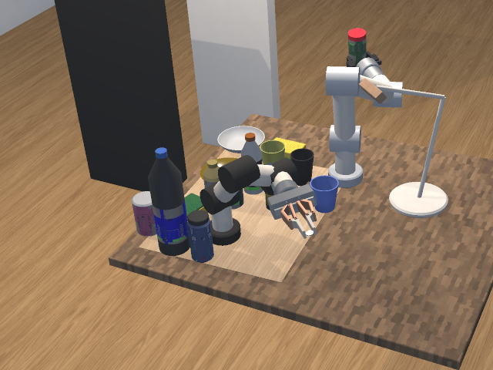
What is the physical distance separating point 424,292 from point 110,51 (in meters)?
1.966

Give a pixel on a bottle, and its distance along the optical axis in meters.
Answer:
[357, 45], 2.701 meters

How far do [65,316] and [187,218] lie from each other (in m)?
1.253

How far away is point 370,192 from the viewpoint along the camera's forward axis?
8.087 ft

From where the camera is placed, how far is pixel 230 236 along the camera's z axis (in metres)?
2.280

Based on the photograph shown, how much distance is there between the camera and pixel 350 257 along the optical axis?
2.217 meters

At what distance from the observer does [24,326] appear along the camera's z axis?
10.478ft

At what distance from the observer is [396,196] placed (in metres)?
2.408

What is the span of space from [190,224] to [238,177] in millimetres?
201

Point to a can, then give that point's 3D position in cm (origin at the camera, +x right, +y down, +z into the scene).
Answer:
[144,213], at (-28.3, 8.0, 230.6)

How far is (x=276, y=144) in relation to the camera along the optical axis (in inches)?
100.41

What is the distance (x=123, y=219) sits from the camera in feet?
12.270

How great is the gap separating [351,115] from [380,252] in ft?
1.307

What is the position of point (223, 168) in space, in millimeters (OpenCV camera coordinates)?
(-57, -42, 2093)

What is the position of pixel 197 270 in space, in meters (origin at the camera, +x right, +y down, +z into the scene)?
(-0.130, 0.229, 2.215)

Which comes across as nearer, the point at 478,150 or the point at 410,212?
the point at 410,212

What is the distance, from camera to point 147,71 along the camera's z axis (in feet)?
11.479

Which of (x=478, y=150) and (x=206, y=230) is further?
(x=478, y=150)

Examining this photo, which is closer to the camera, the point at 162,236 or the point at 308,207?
the point at 308,207
